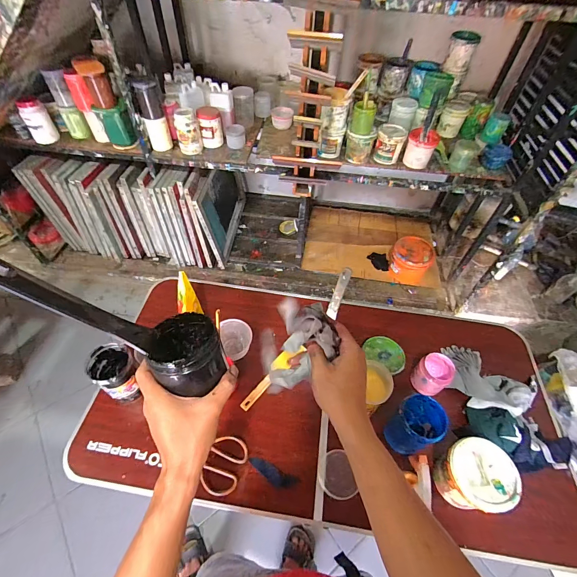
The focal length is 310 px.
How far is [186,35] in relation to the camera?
1.608 meters

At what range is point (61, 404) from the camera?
1.415m

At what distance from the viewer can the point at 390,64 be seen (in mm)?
1552

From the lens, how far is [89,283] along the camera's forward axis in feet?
6.693

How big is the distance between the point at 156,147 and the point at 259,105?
0.606 meters

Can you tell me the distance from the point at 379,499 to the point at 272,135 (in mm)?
1533

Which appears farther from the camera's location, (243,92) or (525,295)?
(525,295)

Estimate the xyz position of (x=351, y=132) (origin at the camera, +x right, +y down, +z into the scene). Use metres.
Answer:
(0.264, -0.653, 1.304)

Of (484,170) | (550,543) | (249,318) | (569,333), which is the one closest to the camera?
(550,543)

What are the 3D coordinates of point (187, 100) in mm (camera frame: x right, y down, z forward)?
(-435, -814, 1350)

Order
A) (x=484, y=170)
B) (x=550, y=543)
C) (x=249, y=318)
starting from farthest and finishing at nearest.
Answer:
(x=484, y=170)
(x=249, y=318)
(x=550, y=543)

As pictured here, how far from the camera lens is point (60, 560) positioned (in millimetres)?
1128

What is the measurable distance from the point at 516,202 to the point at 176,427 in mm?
1508

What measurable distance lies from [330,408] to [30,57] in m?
1.684

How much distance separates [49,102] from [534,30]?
2.132 metres

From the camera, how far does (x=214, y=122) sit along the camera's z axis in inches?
53.19

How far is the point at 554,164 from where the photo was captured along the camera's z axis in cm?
112.4

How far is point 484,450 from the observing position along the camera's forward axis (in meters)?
0.644

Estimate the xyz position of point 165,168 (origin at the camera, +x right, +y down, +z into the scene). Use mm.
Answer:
(-579, -566, 1474)

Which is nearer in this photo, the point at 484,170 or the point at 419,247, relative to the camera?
the point at 484,170

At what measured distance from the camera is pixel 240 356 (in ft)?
2.816

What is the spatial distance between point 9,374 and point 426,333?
73.94 inches
